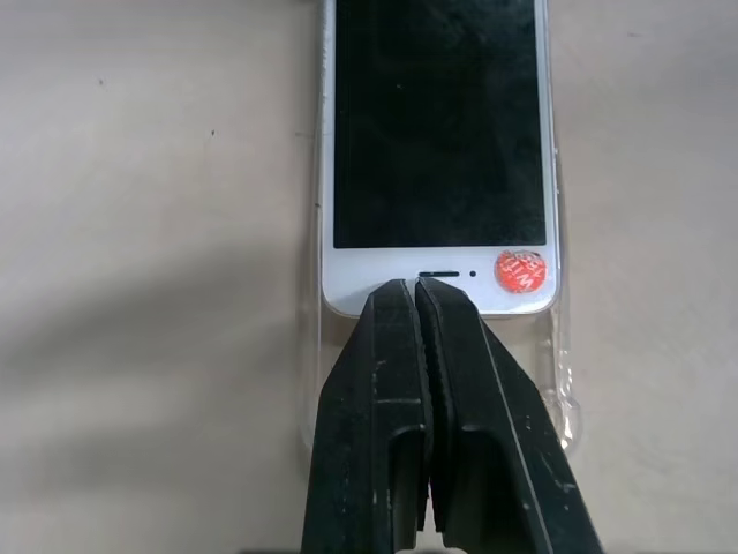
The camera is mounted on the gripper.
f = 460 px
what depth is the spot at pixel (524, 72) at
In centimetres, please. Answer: Roughly 10 cm
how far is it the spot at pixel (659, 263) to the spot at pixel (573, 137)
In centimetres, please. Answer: Roughly 3 cm
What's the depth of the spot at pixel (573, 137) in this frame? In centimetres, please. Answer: Roughly 11 cm
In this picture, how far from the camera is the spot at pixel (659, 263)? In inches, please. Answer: Roughly 4 in
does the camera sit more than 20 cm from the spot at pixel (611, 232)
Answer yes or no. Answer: No
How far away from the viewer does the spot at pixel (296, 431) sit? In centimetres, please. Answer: Roughly 9 cm
